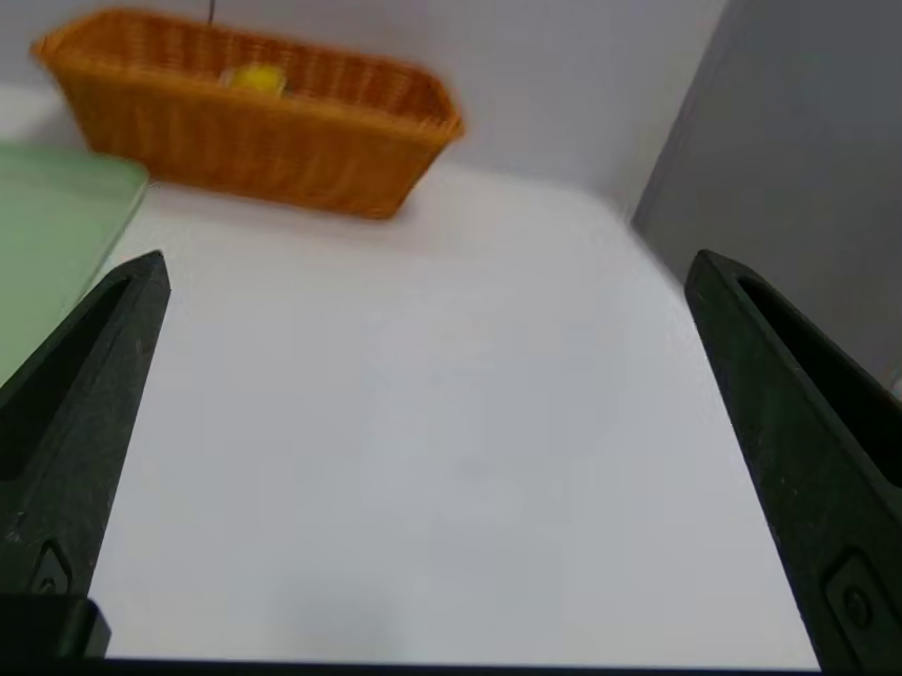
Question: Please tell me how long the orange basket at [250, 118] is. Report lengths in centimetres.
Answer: 25.2 centimetres.

